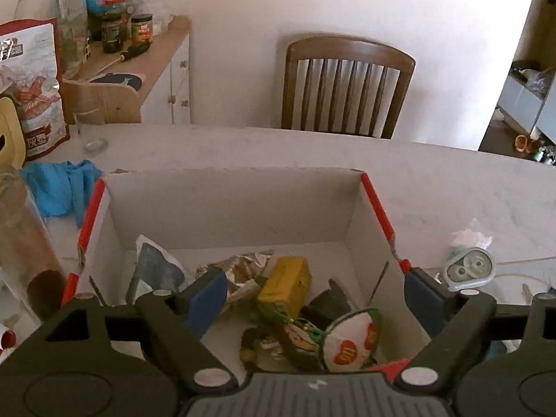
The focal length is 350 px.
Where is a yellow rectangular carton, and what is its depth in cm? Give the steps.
Position in the image: (286, 280)
Opposite edges: (270, 274), (309, 294)
Span in the image = √((309 - 270)² + (294 - 274)²) = 44 px
True span ≈ 4.4 cm
Distance = focal length × true span / span in the image = 350 × 4.4 / 44 = 35.0 cm
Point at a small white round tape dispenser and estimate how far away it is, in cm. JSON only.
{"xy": [468, 268], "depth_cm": 38.7}
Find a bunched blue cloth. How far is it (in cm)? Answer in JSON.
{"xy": [60, 188], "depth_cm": 37.2}
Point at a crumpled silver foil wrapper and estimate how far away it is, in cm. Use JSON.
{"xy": [237, 268], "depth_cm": 30.9}
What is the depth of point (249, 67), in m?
1.17
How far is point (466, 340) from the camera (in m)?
0.07
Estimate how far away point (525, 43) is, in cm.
263.2
